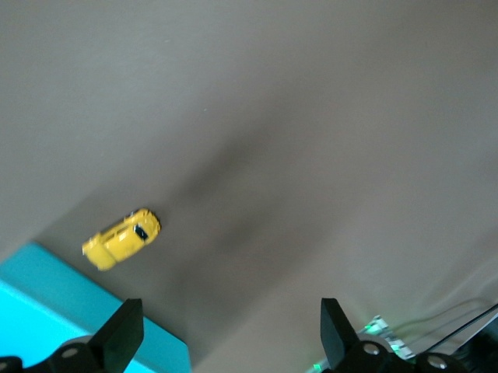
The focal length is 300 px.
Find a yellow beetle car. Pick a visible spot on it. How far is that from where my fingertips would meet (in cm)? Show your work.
Where the fingertips would meet: at (232, 303), depth ~ 16.4 cm
Yellow beetle car: at (113, 245), depth ~ 39.6 cm
Ahead = object depth - fingertip depth = 39.6 - 16.4 = 23.2 cm
Right of the fingertips ~ -17.2 cm
Down from the fingertips ~ 1.1 cm
Distance = sqrt(ahead**2 + right**2 + down**2) = sqrt(23.2**2 + (-17.2)**2 + 1.1**2) = 28.9 cm
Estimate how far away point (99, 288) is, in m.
0.429
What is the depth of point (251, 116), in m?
0.416
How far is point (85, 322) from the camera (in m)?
0.360
